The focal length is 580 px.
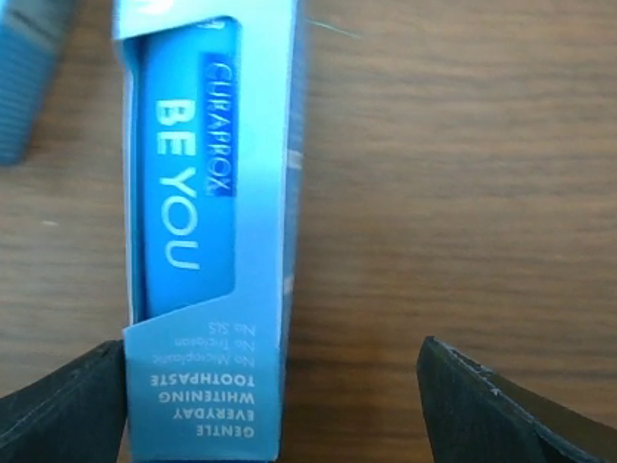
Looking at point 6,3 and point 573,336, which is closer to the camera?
point 6,3

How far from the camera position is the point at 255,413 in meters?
0.129

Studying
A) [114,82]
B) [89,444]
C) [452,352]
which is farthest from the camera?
[114,82]

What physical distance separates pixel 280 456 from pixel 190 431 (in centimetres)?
5.1

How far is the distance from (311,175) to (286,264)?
4.0 cm

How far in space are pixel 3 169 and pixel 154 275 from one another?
0.209ft

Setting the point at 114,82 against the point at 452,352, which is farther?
the point at 114,82

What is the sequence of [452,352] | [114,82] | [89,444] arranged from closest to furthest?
[89,444] < [452,352] < [114,82]

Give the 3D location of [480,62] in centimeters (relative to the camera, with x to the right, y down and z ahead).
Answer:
(4.7, -4.6, 16.6)

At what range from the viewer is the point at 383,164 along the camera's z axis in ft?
0.545

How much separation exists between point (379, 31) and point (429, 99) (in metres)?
0.023

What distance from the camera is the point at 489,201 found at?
169mm

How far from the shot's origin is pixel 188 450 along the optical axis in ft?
0.426

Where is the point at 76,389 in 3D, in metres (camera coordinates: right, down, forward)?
(-0.044, 0.030, 0.106)

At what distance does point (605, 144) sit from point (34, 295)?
0.551 ft

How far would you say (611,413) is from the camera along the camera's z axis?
178 millimetres

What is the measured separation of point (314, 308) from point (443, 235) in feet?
0.139

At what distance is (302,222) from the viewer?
0.166m

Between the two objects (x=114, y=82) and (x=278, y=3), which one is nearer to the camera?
(x=278, y=3)

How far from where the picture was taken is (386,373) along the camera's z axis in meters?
0.171

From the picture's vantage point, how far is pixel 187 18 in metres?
0.124

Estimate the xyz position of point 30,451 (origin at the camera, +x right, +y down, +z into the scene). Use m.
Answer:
(-0.043, 0.034, 0.084)

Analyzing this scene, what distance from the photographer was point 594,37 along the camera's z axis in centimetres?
16.7
